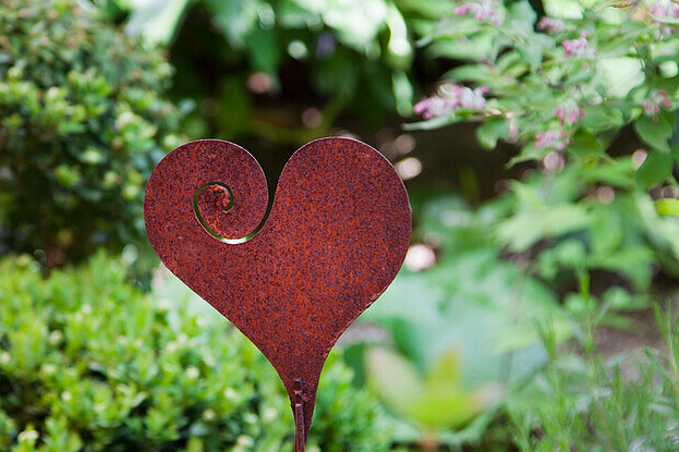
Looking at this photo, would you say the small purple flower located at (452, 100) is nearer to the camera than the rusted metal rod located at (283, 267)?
No.

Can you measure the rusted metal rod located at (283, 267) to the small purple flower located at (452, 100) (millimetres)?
216 millimetres.

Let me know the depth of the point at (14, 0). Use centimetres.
124.3 centimetres.

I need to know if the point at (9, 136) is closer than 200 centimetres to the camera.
Yes.

